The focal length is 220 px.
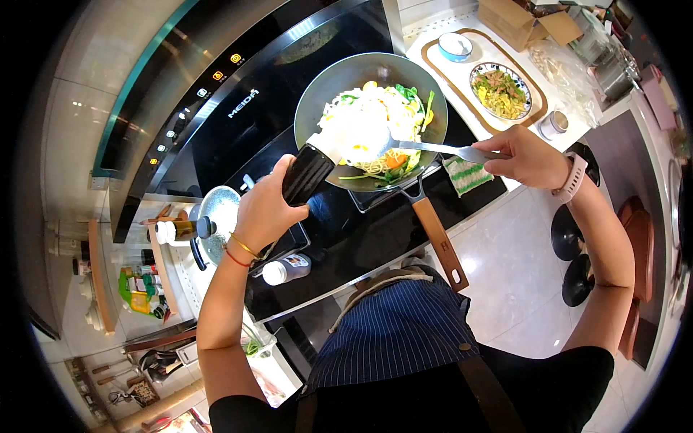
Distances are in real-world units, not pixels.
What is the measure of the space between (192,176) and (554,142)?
1.270 m

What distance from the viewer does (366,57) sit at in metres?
0.418

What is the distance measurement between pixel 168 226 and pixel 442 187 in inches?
38.79

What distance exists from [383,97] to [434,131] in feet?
0.481

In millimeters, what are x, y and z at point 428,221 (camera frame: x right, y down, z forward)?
(127, 11, 368)

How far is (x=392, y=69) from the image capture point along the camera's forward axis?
43.6 centimetres

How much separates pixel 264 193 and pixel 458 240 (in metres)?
1.184

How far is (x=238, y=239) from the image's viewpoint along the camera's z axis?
25.7 centimetres

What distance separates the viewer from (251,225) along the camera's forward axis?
26.3 cm

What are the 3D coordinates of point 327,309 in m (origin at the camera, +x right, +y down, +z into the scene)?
(-0.170, 0.586, 1.287)

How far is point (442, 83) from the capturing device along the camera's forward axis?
515 mm

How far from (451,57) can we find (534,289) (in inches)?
53.68

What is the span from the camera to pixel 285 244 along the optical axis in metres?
0.590

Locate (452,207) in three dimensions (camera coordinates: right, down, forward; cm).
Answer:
(35.4, -2.6, 75.6)

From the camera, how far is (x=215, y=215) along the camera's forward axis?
465 mm

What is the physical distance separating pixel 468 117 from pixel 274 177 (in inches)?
20.08

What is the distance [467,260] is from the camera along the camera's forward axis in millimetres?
1191

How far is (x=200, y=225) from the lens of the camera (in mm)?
423
